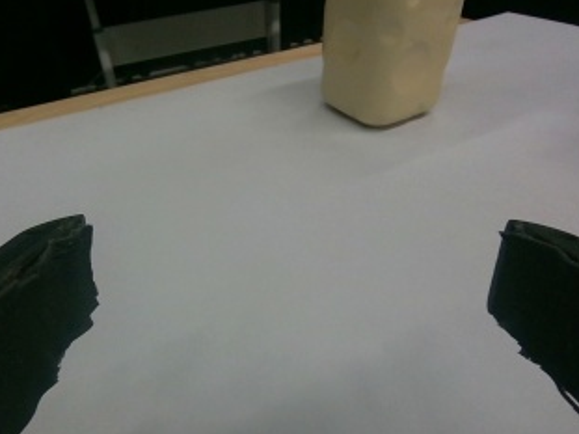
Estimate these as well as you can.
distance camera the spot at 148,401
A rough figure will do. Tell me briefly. Depth: 16 cm.
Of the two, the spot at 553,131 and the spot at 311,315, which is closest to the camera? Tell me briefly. Closer: the spot at 311,315
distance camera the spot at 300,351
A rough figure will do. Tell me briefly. Roughly 18 cm from the viewpoint.
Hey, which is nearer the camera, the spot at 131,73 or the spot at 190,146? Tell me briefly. Should be the spot at 190,146.
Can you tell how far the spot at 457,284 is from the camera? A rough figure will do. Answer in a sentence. The depth is 22 cm.
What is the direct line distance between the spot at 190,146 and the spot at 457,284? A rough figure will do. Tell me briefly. Close to 22 cm.
